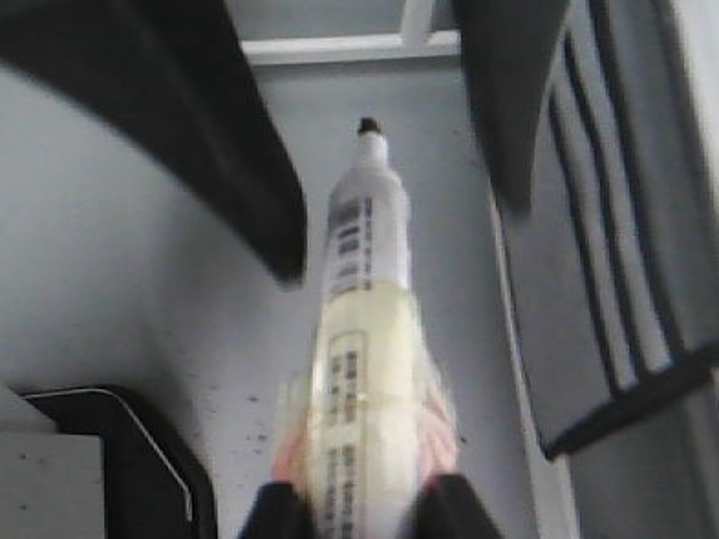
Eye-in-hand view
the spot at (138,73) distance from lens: 0.106 m
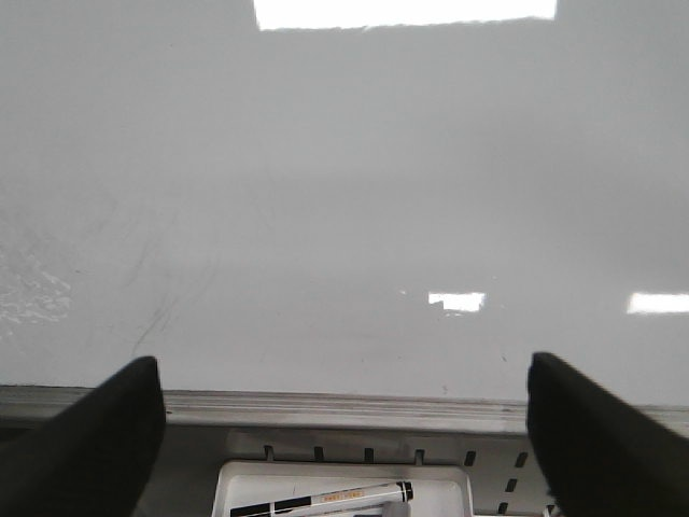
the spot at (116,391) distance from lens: 0.092 m
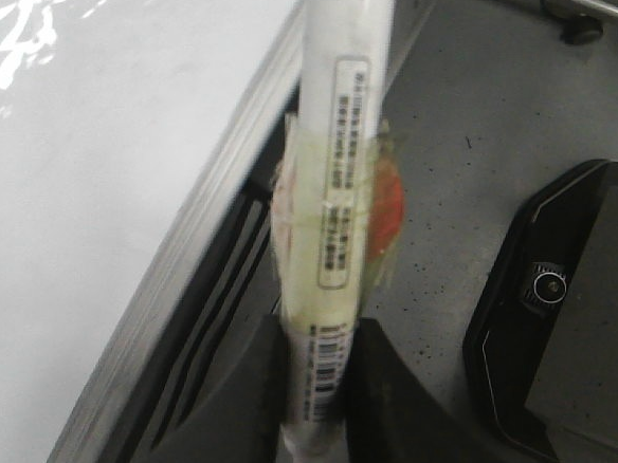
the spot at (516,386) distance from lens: 0.846 m
